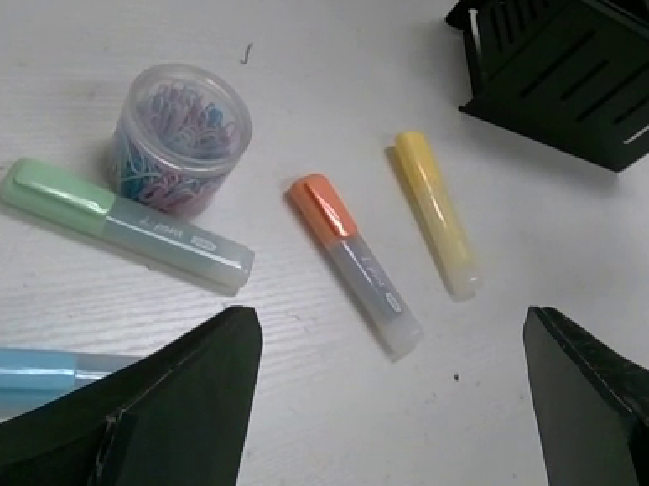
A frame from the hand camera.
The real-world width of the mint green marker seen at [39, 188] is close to 2.2 centimeters.
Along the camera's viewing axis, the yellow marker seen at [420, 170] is 44.3 centimeters out.
